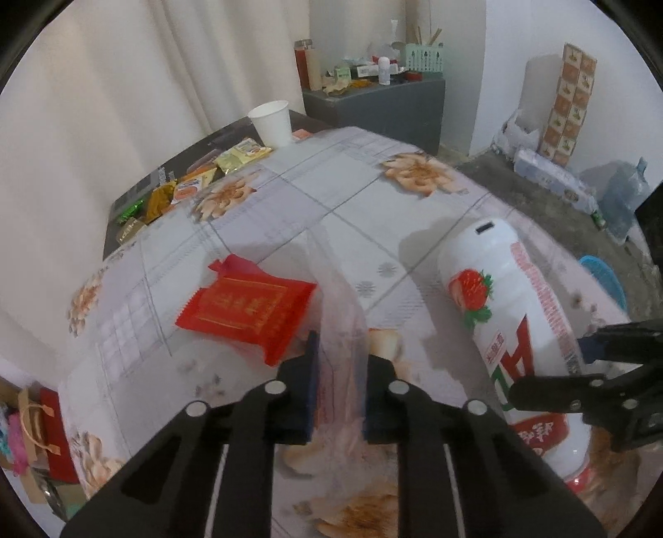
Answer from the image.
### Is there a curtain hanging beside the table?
Yes, a pale curtain hangs beside the table.

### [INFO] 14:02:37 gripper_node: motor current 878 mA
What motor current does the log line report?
The log line reports a motor current of 878 mA.

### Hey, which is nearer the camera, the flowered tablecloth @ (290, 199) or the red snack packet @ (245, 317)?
red snack packet

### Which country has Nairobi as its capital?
Nairobi is the capital of Kenya.

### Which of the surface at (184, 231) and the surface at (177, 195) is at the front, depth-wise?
surface at (184, 231)

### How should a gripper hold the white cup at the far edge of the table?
Gently, without squeezing the sides.

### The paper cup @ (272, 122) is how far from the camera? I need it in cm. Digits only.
36.8

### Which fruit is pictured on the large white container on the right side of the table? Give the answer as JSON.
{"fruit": "strawberry"}

